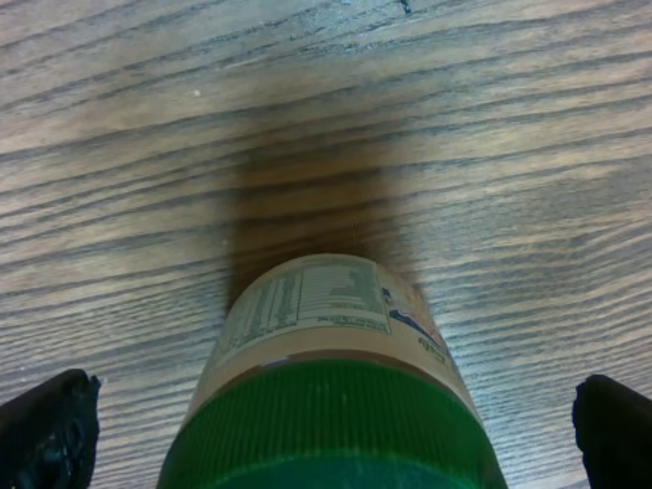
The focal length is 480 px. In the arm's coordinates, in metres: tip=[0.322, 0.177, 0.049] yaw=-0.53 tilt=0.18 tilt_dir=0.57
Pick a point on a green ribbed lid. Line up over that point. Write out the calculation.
Green ribbed lid: pixel (328, 423)
Going straight down, the gripper lands at: (333, 285)
Gap right in the picture ≈ -0.003 m
Gap up in the picture ≈ 0.010 m (measured in the arm's xy plane; from this camera angle, the point appears below the landing spot)
Picture right, in the arm's axes = (cos(yaw), sin(yaw)) = (cos(-0.53), sin(-0.53)) = (0.863, -0.506)
Picture up, in the arm's axes = (-sin(yaw), cos(yaw)) = (0.506, 0.863)
Move = gap right × picture right + gap up × picture up = -0.003 × (0.863, -0.506) + 0.010 × (0.506, 0.863) = (0.002, 0.010) m
New position = tip + move = (0.322, 0.177) + (0.002, 0.010) = (0.324, 0.187) m
Distance to move = √(0.002² + 0.010²) = 0.010 m
Lined up to begin with (within 0.02 m)? 0.010 < 0.02, so yes
